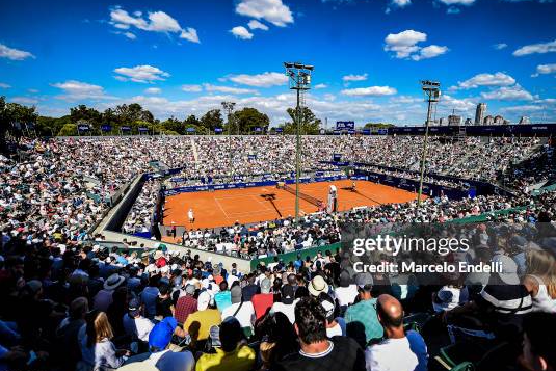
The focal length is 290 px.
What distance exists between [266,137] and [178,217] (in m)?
42.3

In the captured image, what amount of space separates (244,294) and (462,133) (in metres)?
61.4

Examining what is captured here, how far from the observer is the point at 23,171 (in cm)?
2649

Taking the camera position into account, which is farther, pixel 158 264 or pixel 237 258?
pixel 237 258

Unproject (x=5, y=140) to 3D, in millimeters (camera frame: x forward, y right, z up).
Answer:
(35507, -32723, 5383)

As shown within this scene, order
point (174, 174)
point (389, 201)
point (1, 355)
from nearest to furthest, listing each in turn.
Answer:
point (1, 355), point (389, 201), point (174, 174)

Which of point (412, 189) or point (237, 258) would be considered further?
point (412, 189)

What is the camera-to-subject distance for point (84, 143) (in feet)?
155

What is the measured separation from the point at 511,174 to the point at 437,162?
1306 centimetres

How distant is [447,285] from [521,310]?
1712 mm

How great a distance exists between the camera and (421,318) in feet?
20.0

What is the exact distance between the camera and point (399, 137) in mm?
70793

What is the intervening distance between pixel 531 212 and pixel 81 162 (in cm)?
4565

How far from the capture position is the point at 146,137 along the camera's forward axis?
2344 inches

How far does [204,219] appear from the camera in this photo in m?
32.9

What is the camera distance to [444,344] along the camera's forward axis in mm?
5320

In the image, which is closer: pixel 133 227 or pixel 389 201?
pixel 133 227

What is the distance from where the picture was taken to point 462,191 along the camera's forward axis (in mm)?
36950

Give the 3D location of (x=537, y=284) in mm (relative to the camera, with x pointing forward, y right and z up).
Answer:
(4172, 3786, -1438)

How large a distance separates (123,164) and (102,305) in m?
42.7

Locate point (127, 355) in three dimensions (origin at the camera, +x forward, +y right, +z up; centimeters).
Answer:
(509, -260, -294)

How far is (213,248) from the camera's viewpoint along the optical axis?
1788cm

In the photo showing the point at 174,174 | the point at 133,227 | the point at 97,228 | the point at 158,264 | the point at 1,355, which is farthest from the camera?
the point at 174,174
